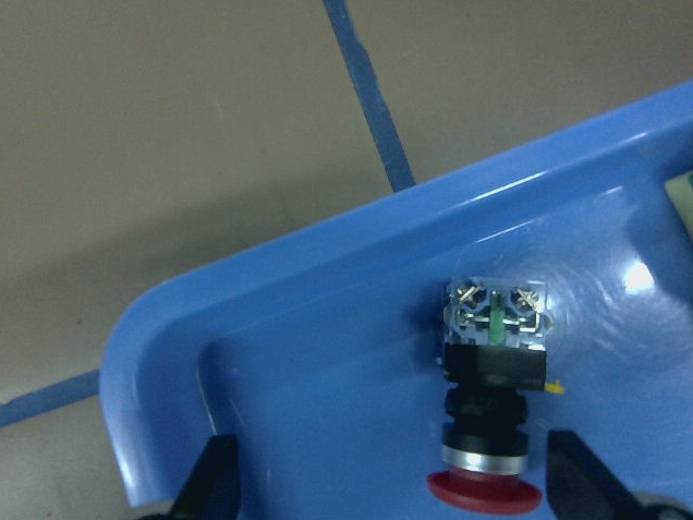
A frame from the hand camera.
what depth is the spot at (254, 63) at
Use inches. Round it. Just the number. 8
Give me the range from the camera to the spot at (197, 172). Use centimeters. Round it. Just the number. 20
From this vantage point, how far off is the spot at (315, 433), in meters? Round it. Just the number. 0.19
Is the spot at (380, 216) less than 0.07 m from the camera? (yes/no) no
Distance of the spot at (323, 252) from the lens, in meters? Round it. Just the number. 0.17
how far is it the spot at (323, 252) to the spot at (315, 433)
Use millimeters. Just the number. 69
